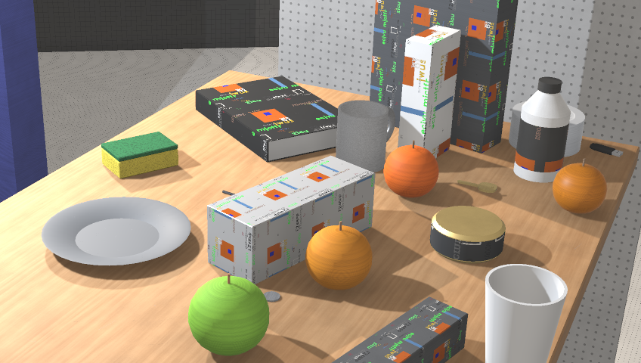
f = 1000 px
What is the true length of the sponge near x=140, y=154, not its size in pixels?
0.10 m
